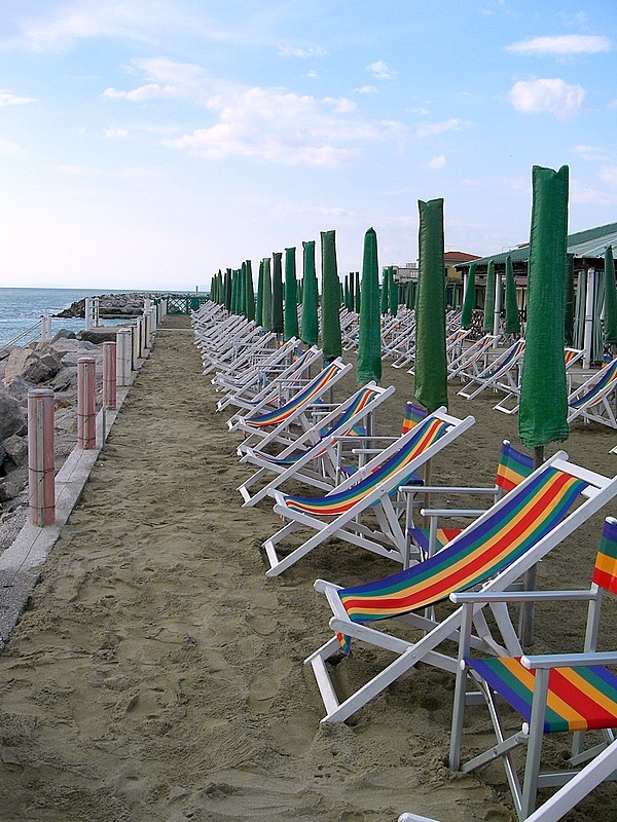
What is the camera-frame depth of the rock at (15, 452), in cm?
766.0
